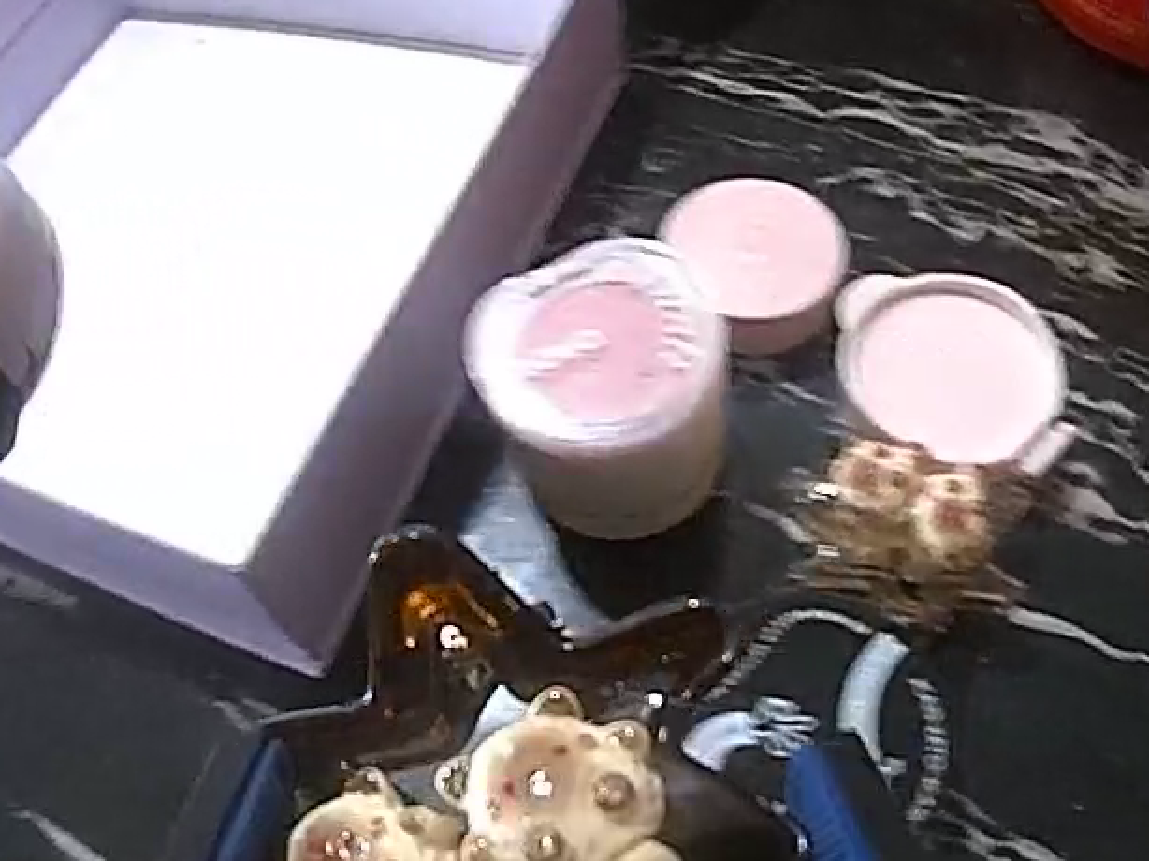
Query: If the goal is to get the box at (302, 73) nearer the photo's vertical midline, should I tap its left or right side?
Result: Left
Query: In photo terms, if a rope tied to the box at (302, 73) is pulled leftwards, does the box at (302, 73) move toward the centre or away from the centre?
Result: Away from the centre
